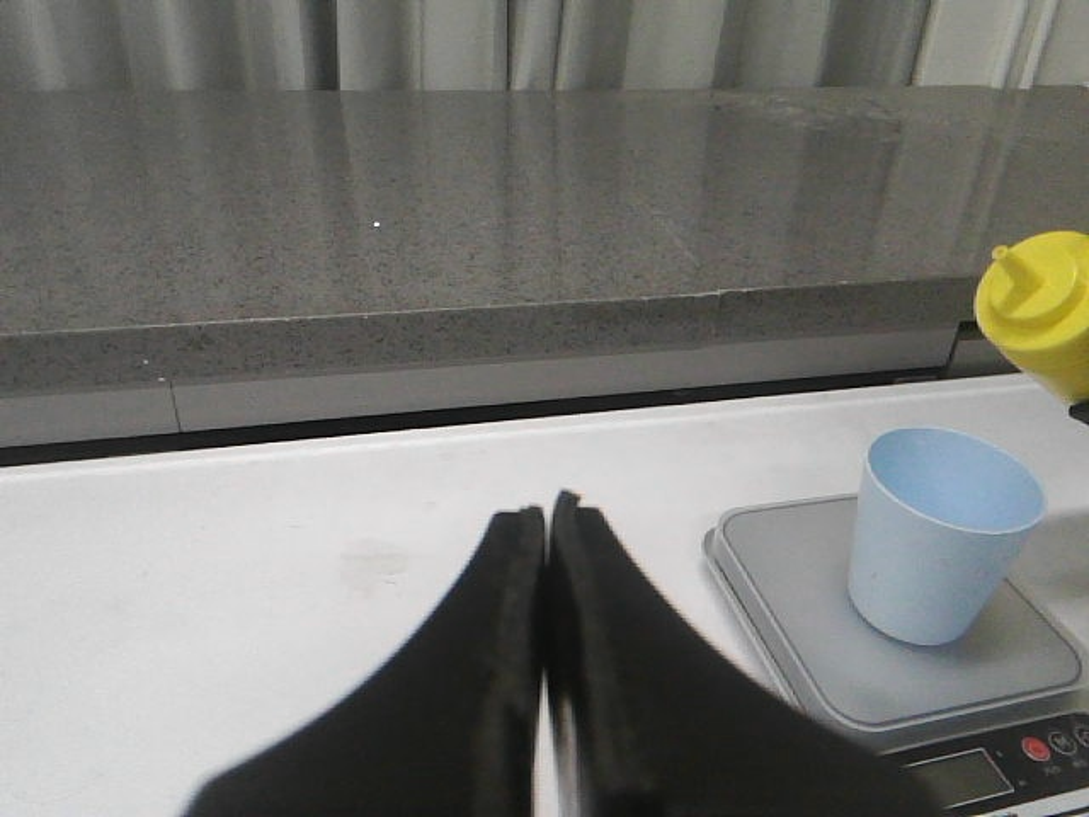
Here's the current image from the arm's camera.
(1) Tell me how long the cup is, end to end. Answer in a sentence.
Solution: It comes to about 10.1 centimetres.
